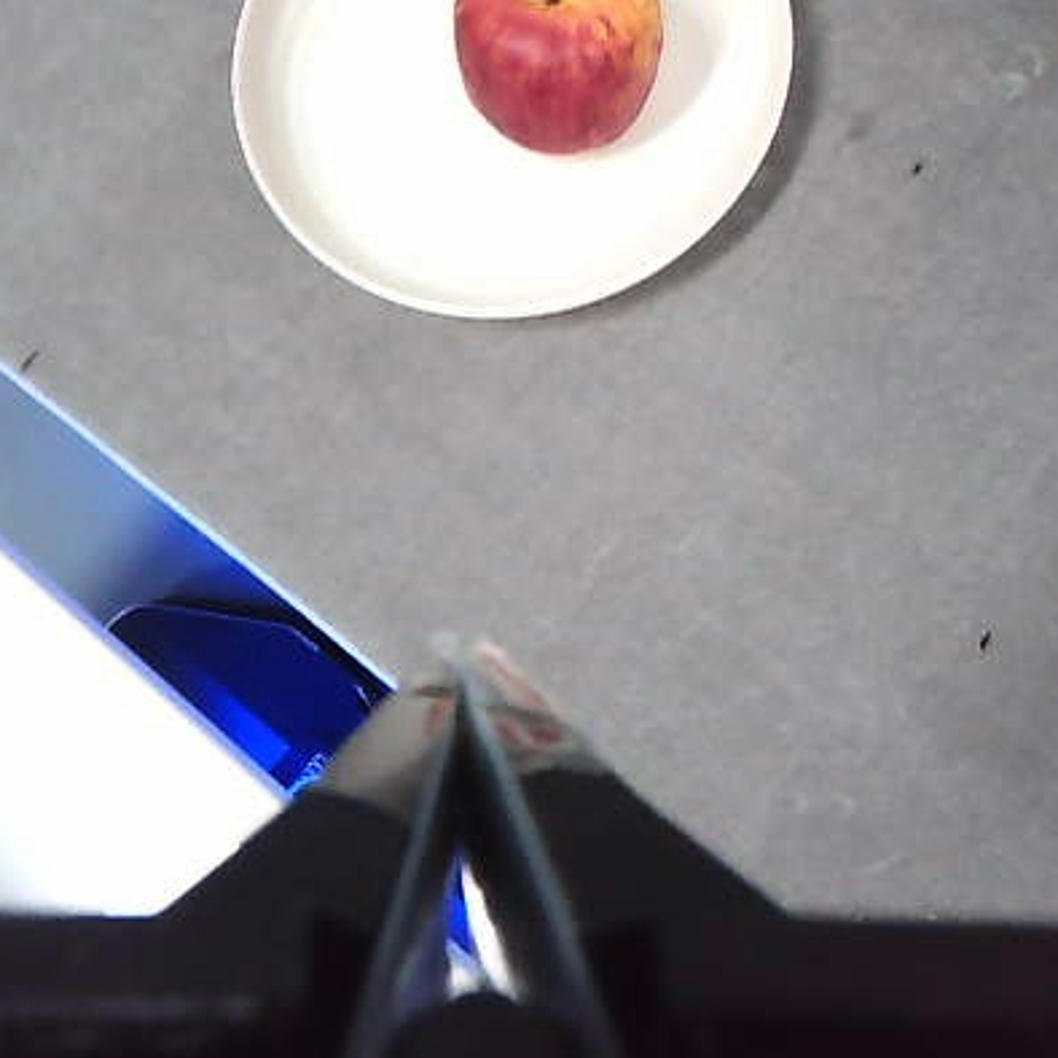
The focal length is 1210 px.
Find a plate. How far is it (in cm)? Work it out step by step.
Position in the image: (374, 154)
Endpoints: (234, 63), (790, 63)
Span in pixels = 790 - 234 = 556 px
True span ≈ 20.5 cm
Depth = focal length * true span / span in pixels = 1210 * 20.5 / 556 = 44.6 cm
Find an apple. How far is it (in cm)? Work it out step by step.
Position in the image: (559, 20)
Endpoints: (457, 36), (661, 36)
Span in pixels = 661 - 457 = 204 px
True span ≈ 6.7 cm
Depth = focal length * true span / span in pixels = 1210 * 6.7 / 204 = 39.7 cm
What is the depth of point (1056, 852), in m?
0.370
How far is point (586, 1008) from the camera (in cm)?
7.3
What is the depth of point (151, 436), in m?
0.441
